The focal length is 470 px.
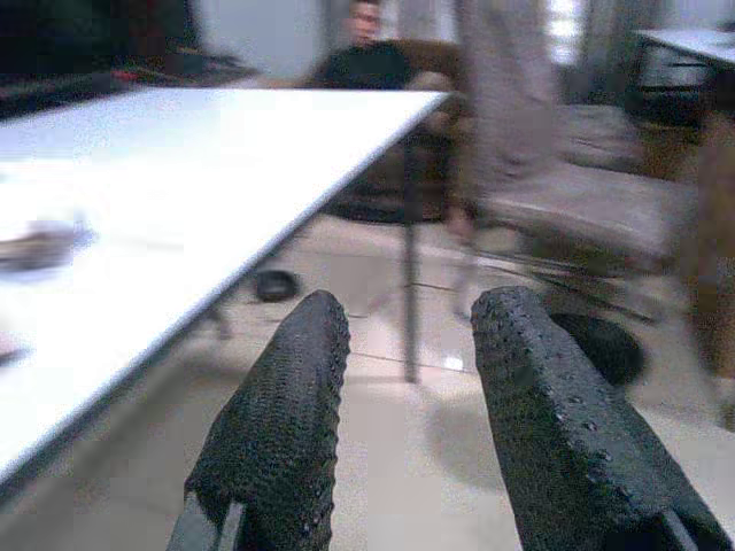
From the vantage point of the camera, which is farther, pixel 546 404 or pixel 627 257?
pixel 627 257

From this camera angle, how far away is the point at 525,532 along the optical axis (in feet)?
0.248

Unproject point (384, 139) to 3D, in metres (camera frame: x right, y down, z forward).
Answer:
(0.018, -0.199, 0.680)

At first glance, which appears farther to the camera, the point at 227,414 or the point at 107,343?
the point at 107,343

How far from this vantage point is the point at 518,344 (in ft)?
0.258

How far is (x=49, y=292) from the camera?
14.10 inches

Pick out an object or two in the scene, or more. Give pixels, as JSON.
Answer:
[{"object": "person", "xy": [374, 56]}]

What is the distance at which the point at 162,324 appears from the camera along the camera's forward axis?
0.322 meters

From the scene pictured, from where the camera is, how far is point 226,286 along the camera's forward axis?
0.369 m

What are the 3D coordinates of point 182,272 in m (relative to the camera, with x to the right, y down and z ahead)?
(-0.153, -0.003, 0.378)

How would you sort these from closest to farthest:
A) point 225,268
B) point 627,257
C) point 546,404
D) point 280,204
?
point 546,404 < point 225,268 < point 280,204 < point 627,257

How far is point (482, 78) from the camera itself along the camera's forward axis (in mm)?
1114

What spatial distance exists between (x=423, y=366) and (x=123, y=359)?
1.021 meters

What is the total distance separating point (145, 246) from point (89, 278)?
0.188ft

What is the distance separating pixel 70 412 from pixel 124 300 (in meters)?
0.107

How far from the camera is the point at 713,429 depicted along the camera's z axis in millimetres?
1032

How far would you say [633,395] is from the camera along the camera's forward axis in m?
1.134

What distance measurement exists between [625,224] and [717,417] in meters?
0.503
